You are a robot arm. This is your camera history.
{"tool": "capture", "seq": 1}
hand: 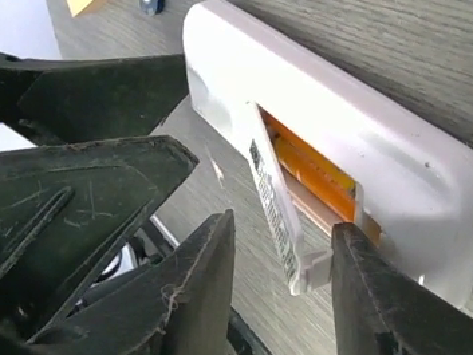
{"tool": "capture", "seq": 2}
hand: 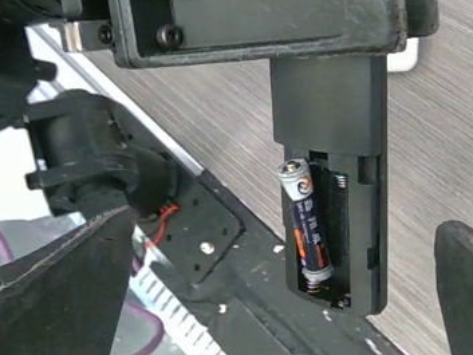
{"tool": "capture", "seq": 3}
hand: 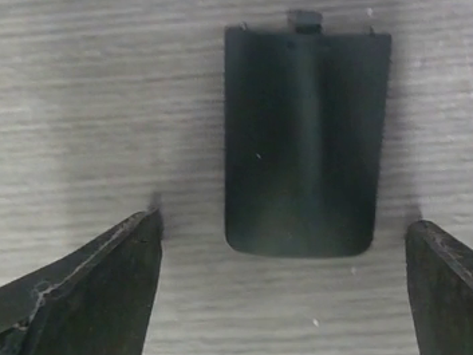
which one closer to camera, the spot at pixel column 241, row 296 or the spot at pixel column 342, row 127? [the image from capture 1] The spot at pixel column 342, row 127
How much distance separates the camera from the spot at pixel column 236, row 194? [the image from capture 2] 50.8 cm
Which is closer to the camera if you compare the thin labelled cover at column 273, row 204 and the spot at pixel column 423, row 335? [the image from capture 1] The spot at pixel column 423, row 335
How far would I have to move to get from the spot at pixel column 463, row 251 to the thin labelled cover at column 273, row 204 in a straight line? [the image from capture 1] 5.3 cm
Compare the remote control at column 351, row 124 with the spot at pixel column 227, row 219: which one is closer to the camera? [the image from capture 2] The remote control at column 351, row 124
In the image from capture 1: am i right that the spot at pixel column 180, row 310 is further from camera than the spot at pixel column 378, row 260 No
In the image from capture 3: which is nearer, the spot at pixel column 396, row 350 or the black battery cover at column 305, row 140 The black battery cover at column 305, row 140
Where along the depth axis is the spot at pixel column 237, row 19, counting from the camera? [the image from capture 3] 13.5 cm
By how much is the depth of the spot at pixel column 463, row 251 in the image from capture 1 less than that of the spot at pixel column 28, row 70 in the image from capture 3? 2.1 cm
